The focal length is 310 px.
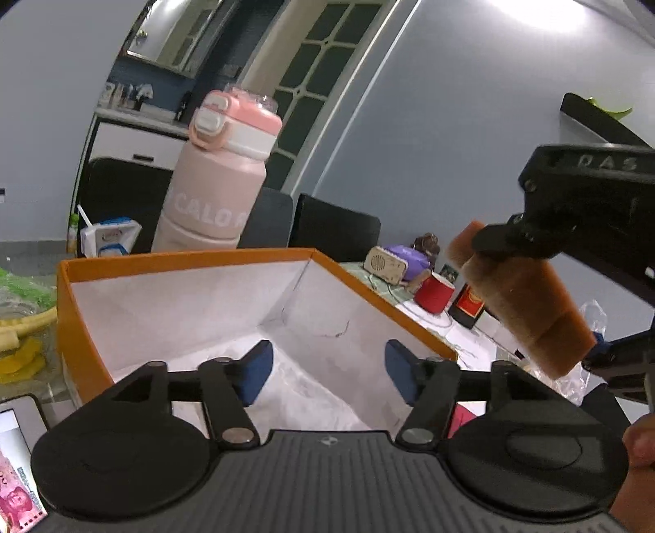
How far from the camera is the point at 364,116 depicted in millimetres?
1164

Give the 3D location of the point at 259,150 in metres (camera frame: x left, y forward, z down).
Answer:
(0.057, 0.232, -0.102)

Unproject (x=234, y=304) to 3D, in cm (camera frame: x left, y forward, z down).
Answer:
(9.9, 31.4, 3.0)

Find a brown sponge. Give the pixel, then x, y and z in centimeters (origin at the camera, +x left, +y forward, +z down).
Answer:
(528, 304), at (-9.2, 12.0, 1.3)

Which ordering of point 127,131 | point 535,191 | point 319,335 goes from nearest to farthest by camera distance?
1. point 535,191
2. point 319,335
3. point 127,131

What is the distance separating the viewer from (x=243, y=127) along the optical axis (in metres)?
0.215

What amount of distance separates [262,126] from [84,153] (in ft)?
5.104

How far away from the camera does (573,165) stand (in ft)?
0.224

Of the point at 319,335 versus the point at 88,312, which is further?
the point at 319,335

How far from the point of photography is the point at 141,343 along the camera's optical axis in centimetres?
22.5

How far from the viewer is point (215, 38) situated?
162.3cm

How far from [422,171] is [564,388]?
85.8cm

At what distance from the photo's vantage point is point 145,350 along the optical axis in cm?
23.3

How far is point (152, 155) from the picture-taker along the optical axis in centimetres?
145.8

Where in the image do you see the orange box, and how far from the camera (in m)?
[184, 263], 0.218 m

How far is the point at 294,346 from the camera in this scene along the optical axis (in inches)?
15.63

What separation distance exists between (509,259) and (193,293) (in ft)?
0.772

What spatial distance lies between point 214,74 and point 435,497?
7.516 ft

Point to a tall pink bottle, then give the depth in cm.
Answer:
[217, 176], 22.6 cm

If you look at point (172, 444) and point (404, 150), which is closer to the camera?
point (172, 444)
